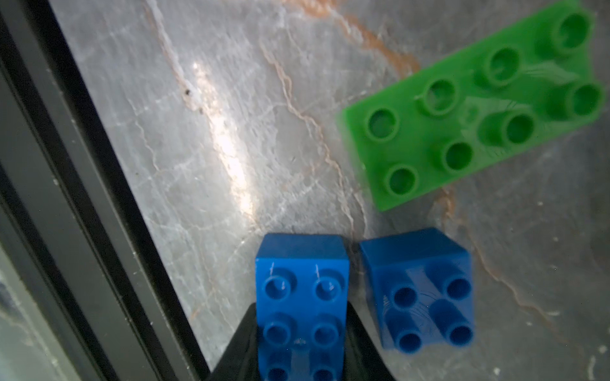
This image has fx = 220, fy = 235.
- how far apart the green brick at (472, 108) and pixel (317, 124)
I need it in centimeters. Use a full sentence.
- The 3D distance between the green brick at (472, 108) and pixel (317, 124) comes to 4.7 centimeters.
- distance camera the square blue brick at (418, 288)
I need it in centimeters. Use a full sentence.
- The square blue brick at (418, 288) lies at roughly 7.4 centimeters from the camera.
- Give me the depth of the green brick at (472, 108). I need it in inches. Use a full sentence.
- The z-distance from the camera to the green brick at (472, 108) is 2.4 inches.
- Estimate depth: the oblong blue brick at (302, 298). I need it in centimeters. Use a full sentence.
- The estimated depth of the oblong blue brick at (302, 298) from the camera is 7.4 centimeters.
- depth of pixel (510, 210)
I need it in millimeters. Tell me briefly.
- Measured from the camera, pixel (510, 210) is 86 millimeters away.
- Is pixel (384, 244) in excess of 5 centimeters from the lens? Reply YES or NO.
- YES
